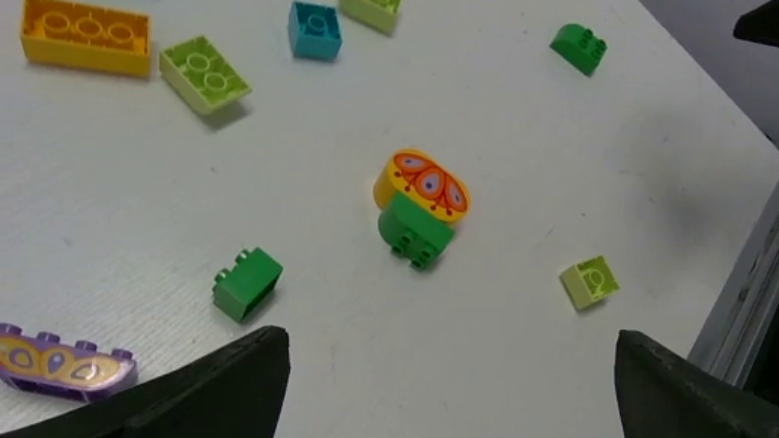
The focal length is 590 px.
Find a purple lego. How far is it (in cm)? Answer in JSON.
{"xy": [38, 365], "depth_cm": 26.4}
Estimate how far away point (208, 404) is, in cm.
10.6
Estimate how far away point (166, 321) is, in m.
0.324
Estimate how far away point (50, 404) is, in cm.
28.6
